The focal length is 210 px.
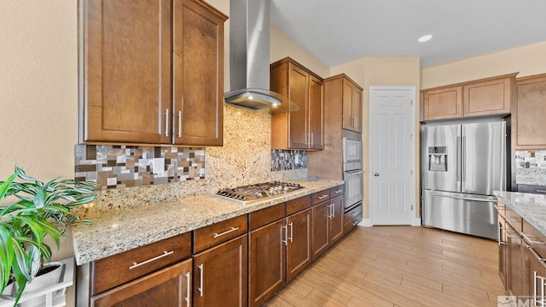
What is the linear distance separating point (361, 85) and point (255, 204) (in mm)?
3166

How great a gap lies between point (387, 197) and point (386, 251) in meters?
1.18

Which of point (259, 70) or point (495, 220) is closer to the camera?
point (259, 70)

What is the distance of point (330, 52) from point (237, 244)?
3320 mm

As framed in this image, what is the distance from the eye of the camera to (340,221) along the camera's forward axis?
290cm

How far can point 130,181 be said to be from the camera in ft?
4.80

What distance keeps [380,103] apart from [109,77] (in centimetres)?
378

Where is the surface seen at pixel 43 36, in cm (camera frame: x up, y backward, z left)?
(63, -114, 124)

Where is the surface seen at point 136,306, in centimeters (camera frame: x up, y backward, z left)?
(-72, -99, 64)

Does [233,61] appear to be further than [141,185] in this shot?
Yes

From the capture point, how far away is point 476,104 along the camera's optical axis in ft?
10.6

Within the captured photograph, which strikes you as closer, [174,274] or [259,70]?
[174,274]

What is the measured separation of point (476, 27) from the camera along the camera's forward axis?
2795 millimetres

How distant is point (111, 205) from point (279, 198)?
1.20 metres

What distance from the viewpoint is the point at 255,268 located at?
5.24 ft

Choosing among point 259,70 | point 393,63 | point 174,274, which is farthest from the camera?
point 393,63

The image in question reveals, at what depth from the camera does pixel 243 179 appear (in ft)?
7.77

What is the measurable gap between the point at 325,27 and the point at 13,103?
3006 millimetres

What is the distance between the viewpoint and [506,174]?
118 inches

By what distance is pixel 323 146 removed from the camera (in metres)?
3.18

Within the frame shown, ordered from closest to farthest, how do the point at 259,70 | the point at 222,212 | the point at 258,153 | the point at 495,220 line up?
the point at 222,212, the point at 259,70, the point at 258,153, the point at 495,220

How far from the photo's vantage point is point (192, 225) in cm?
117

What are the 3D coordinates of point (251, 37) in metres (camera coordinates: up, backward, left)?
(1.13, -2.07, 0.21)
